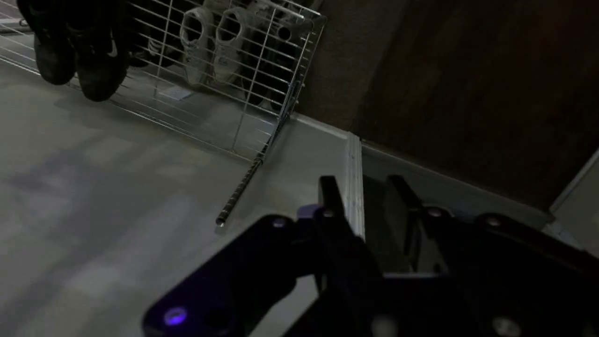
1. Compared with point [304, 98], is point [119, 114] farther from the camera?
no
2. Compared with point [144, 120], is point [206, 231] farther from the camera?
no
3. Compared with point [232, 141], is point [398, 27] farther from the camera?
yes
